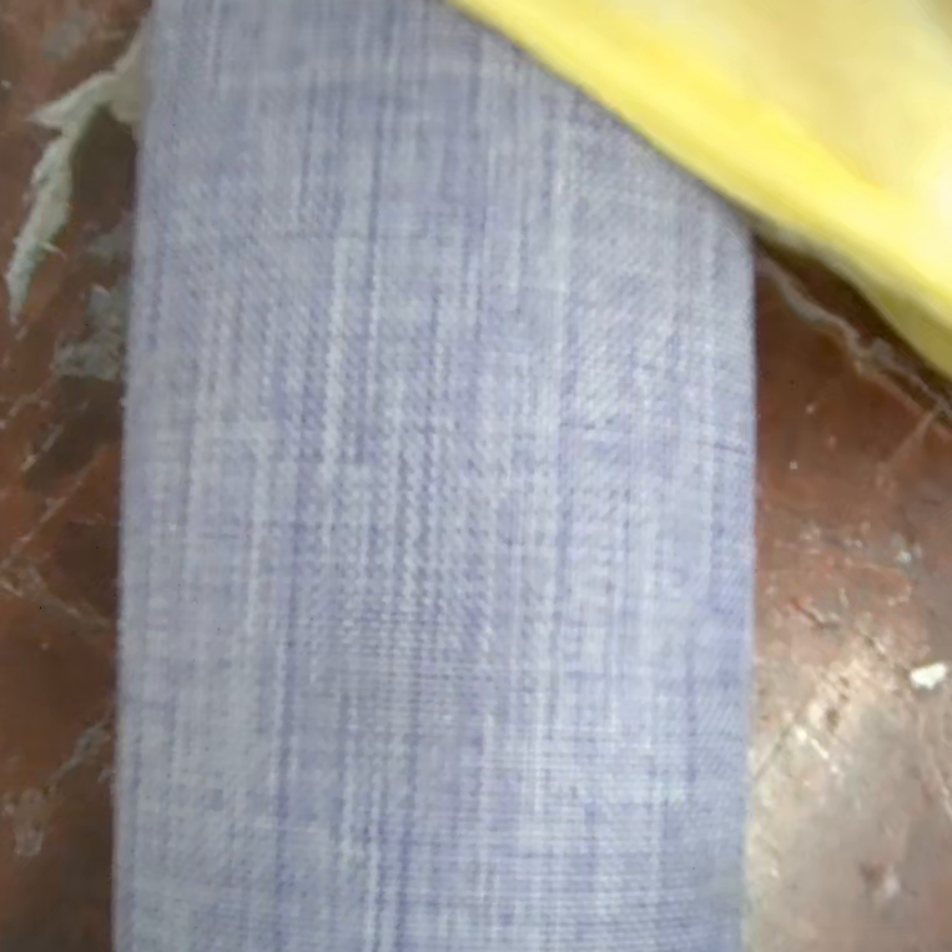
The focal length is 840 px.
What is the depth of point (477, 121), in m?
0.070
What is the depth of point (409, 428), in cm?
6.9
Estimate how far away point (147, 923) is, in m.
0.072
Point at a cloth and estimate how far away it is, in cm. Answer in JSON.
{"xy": [441, 436], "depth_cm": 6.9}
